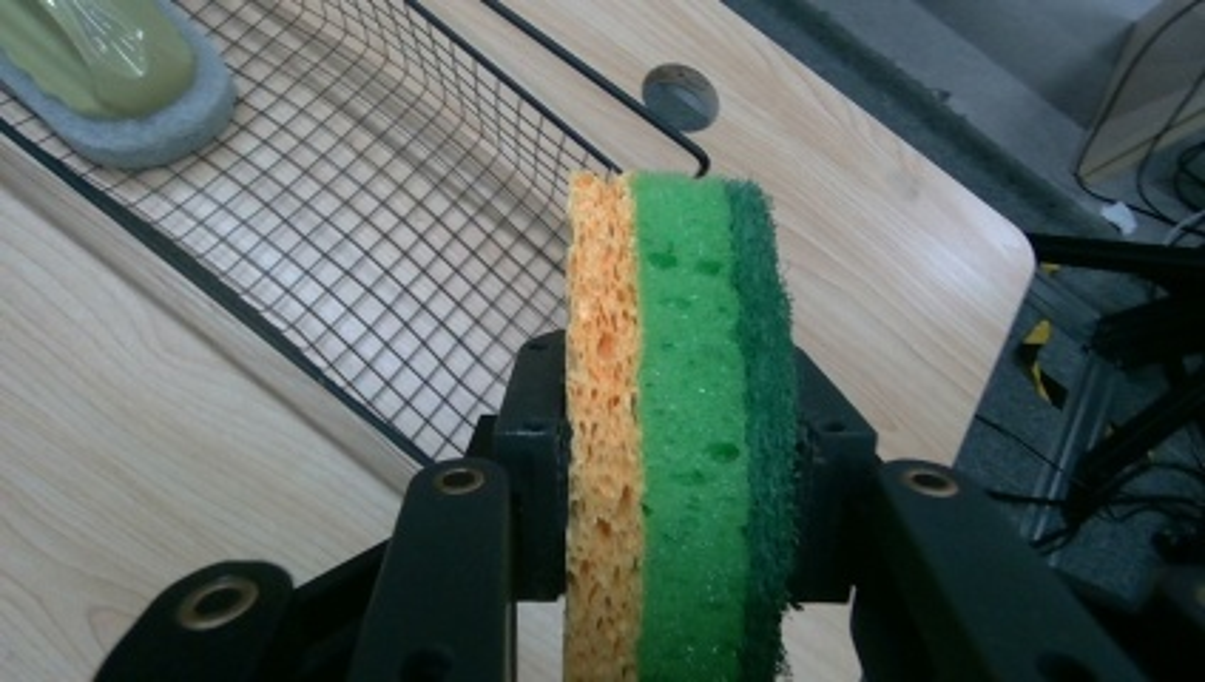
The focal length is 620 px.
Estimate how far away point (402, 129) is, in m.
0.33
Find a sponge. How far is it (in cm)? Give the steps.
Pixel: (680, 376)
Endpoints: (572, 426), (794, 426)
Size in pixels = 794 - 572 = 222 px
True size ≈ 2.6 cm
Distance from the camera = focal length × true size / size in pixels = 620 × 2.6 / 222 = 7.3 cm
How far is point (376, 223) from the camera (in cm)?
30.8
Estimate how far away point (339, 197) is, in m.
0.31
